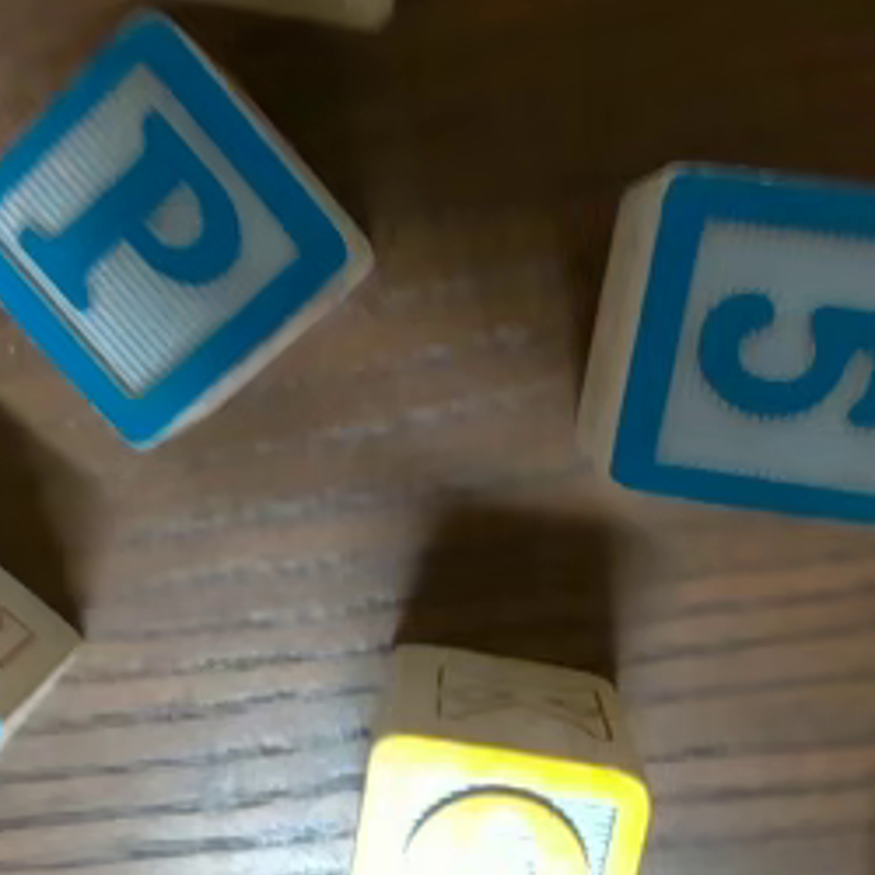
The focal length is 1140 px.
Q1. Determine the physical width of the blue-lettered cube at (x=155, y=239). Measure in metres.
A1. 0.030 m.

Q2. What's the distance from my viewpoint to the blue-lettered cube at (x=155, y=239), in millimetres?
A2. 109 mm.

